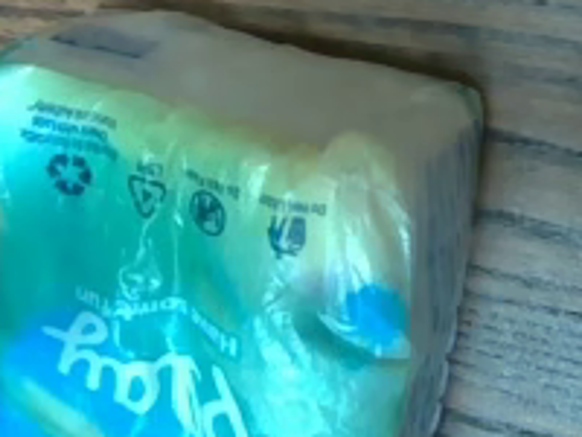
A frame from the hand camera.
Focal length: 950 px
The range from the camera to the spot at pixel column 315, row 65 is 0.10 m.
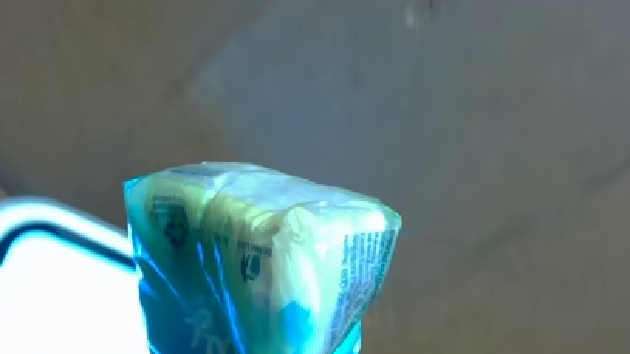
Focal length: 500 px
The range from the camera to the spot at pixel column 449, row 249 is 0.23 m.
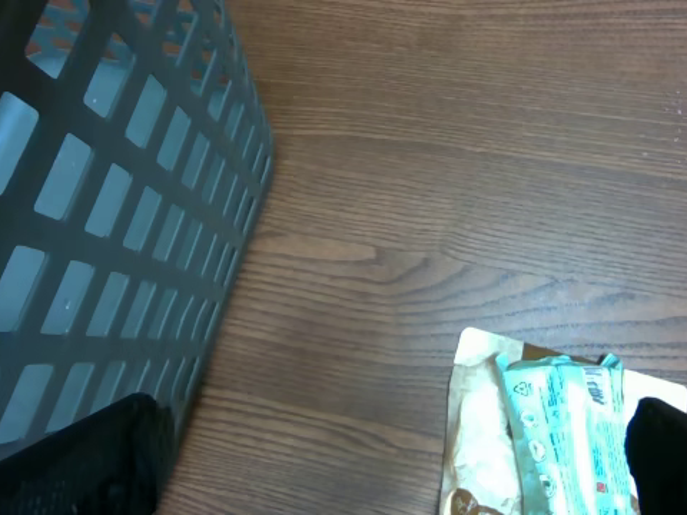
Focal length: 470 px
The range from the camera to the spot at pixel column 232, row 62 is 0.26 m.
